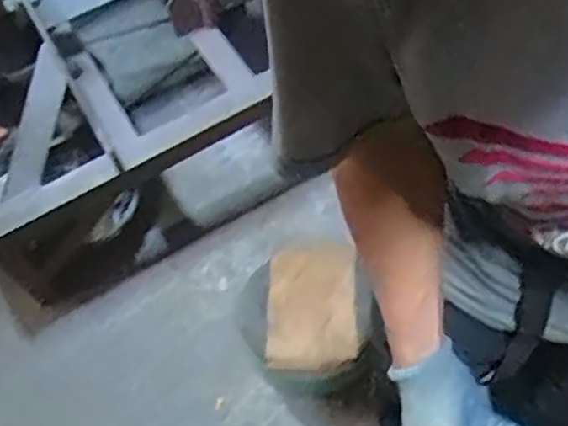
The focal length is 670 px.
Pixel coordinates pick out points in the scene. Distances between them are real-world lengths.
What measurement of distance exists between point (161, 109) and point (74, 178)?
1.193 ft

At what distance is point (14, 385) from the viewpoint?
1268 millimetres

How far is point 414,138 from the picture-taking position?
0.475 m

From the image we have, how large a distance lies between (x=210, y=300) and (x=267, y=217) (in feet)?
0.668

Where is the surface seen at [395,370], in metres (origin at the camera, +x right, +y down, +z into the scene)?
(0.097, 0.135, 0.580)

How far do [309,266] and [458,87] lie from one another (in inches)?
35.29

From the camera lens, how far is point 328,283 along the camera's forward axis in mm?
1170

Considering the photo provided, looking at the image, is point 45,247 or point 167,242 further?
point 167,242

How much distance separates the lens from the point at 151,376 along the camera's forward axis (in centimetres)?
128.3

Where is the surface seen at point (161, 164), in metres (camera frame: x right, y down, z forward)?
(-0.215, -0.085, 1.177)

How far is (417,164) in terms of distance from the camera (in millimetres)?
482

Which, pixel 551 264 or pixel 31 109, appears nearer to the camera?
pixel 551 264

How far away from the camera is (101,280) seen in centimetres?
136.9

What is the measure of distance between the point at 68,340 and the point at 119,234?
0.230m

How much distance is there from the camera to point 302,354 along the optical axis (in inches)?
44.17

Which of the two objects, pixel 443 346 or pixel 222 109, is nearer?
pixel 443 346

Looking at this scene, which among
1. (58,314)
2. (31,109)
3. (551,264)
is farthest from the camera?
(58,314)

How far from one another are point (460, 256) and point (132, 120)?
96.2 centimetres

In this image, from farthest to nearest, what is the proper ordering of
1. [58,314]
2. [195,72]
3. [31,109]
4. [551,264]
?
1. [195,72]
2. [58,314]
3. [31,109]
4. [551,264]

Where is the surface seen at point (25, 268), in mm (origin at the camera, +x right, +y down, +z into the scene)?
(-476, 103, 1232)

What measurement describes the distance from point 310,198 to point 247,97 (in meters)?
0.269

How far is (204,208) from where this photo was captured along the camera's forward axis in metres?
1.384

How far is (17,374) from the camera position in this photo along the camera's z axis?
1.275 m
